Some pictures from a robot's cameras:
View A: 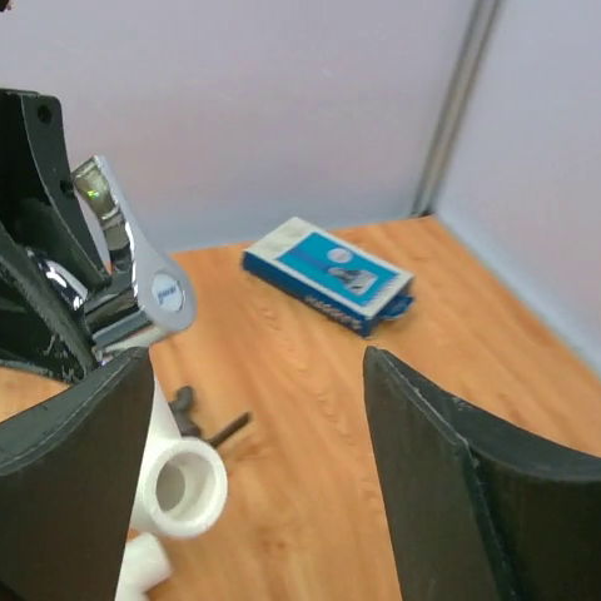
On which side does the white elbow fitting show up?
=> left
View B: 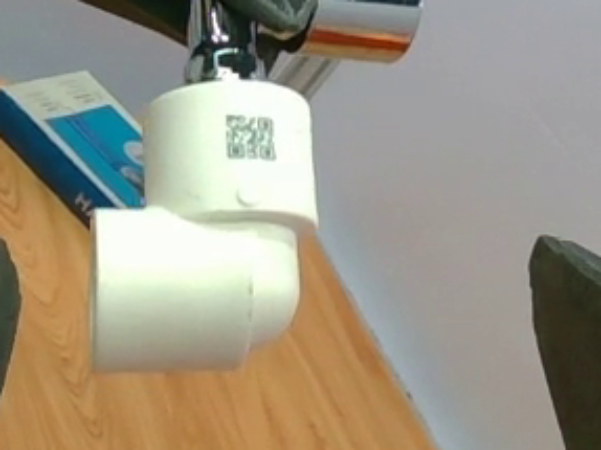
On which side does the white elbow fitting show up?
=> left
